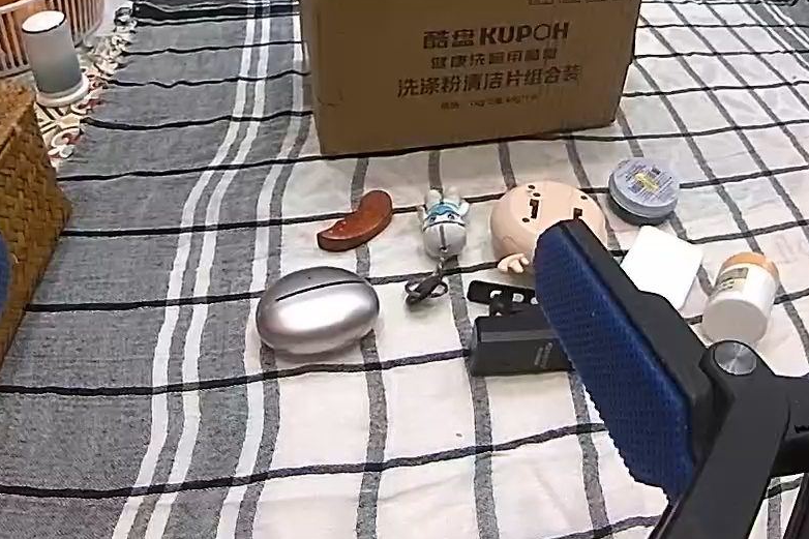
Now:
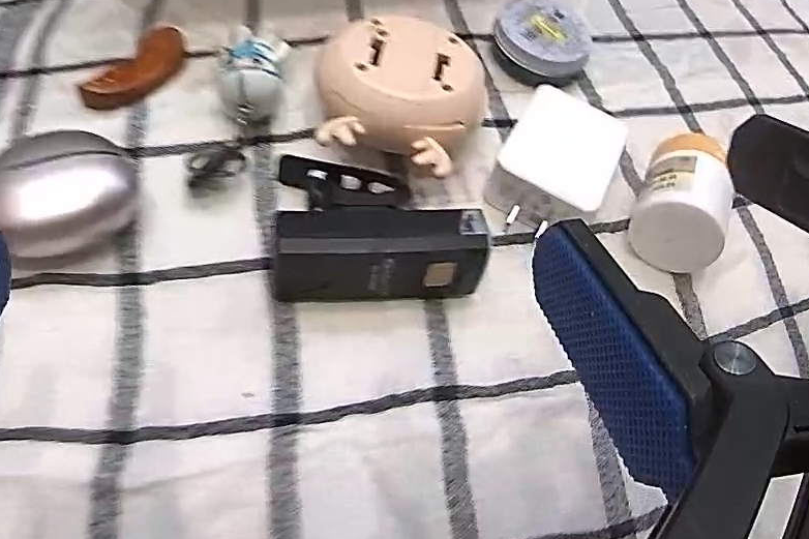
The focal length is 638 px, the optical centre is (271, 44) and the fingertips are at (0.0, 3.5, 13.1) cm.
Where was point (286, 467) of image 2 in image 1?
[484, 478]
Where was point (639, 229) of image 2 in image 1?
[709, 320]
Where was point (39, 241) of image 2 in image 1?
[309, 343]
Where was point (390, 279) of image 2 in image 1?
[548, 357]
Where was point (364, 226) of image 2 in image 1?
[531, 323]
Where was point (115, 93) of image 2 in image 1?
[345, 239]
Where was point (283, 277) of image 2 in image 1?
[480, 359]
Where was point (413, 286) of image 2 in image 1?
[561, 362]
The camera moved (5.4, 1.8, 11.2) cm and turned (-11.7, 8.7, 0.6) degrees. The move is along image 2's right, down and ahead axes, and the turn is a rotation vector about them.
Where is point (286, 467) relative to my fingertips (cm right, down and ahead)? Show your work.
Same point in image 1: (484, 478)
Lens distortion: too large to triangulate
Depth by eye ≈ 15.6 cm
Right of the camera ≈ 0.4 cm
Down from the camera ≈ 12.3 cm
Offset = (right, down, depth) − fingertips = (0.4, 12.3, 15.6) − (0.0, 3.5, 13.1) = (0.4, 8.8, 2.5) cm
Would closing now pinch that exact spot? no
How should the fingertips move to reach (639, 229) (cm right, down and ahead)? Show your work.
Same point in image 1: (709, 320)
Lens distortion: too large to triangulate
Depth by eye ≈ 19.9 cm
Right of the camera ≈ 13.6 cm
Down from the camera ≈ 6.8 cm
Offset = (right, down, depth) − fingertips = (13.6, 6.8, 19.9) − (0.0, 3.5, 13.1) = (13.6, 3.3, 6.8) cm
Would closing now pinch that exact spot? no
